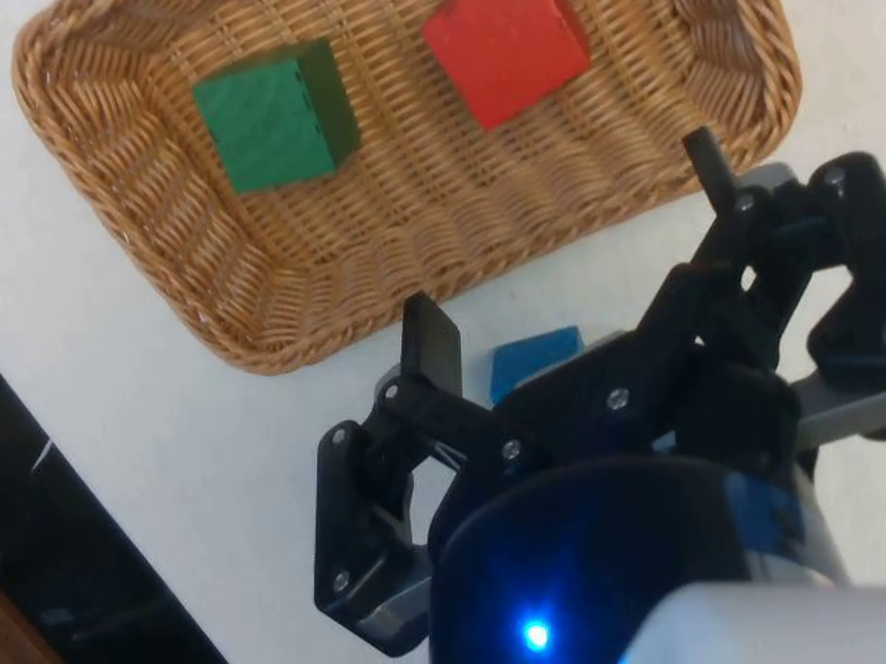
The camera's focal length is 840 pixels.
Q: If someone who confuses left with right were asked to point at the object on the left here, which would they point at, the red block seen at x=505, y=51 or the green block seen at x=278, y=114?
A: The red block
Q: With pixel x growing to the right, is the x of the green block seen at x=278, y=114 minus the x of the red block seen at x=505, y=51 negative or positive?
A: Negative
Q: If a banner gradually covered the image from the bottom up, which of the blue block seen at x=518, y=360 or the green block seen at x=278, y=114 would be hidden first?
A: The blue block
